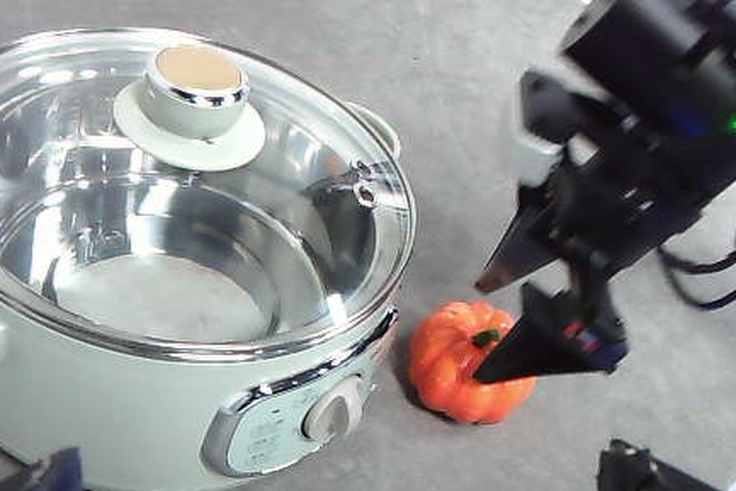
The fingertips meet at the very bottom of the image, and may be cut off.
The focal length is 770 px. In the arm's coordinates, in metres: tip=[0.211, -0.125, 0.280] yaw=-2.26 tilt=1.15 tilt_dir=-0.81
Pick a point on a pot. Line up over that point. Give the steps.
Pot: at (145, 364)
Spot straight below the gripper: below the picture
Gap right in the picture ≈ -0.047 m
Gap up in the picture ≈ 0.135 m
Picture right, in the arm's axes = (cos(yaw), sin(yaw)) = (cos(-2.26), sin(-2.26)) = (-0.636, -0.772)
Picture up, in the arm's axes = (-sin(yaw), cos(yaw)) = (0.772, -0.636)
Move = gap right × picture right + gap up × picture up = -0.047 × (-0.636, -0.772) + 0.135 × (0.772, -0.636) = (0.134, -0.050) m
New position = tip + move = (0.211, -0.125) + (0.134, -0.050) = (0.345, -0.175) m
Length of the move = √(0.134² + (-0.050)²) = 0.143 m
Lined up to begin with (within 0.02 m)? 0.143 ≥ 0.02, so no
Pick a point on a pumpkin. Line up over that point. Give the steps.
Pumpkin: at (464, 364)
Spot straight below the gripper: below the picture
Gap right in the picture ≈ 0.134 m
Gap up in the picture ≈ 0.236 m
Picture right, in the arm's axes = (cos(yaw), sin(yaw)) = (cos(-2.26), sin(-2.26)) = (-0.636, -0.772)
Picture up, in the arm's axes = (-sin(yaw), cos(yaw)) = (0.772, -0.636)
Move = gap right × picture right + gap up × picture up = 0.134 × (-0.636, -0.772) + 0.236 × (0.772, -0.636) = (0.097, -0.254) m
New position = tip + move = (0.211, -0.125) + (0.097, -0.254) = (0.308, -0.379) m
Length of the move = √(0.097² + (-0.254)²) = 0.272 m
Lined up to begin with (within 0.02 m)? 0.272 ≥ 0.02, so no
